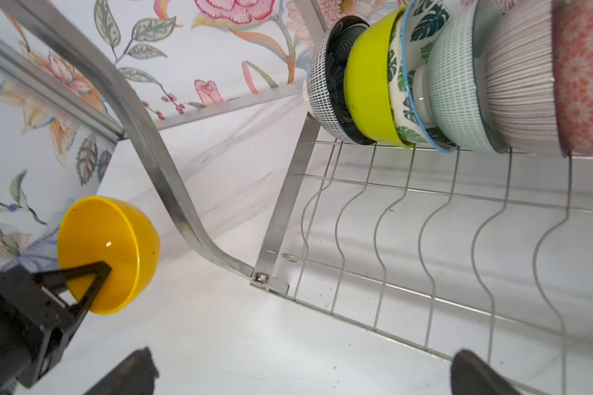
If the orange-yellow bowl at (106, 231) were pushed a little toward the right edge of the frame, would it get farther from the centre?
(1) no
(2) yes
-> 1
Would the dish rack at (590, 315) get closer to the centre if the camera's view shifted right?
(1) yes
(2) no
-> 1
